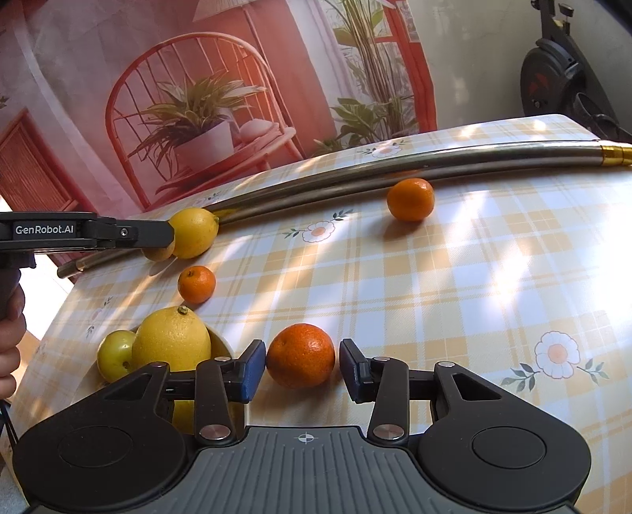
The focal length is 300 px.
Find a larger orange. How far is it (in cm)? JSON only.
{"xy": [301, 355], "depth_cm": 13.0}
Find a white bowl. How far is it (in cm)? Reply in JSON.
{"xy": [225, 344], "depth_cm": 17.4}
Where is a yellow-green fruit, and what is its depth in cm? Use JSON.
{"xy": [115, 354], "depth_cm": 18.2}
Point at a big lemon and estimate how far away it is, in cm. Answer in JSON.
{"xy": [171, 341], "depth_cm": 16.0}
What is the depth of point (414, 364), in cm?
15.0
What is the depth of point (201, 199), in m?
0.453
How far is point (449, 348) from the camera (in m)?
0.148
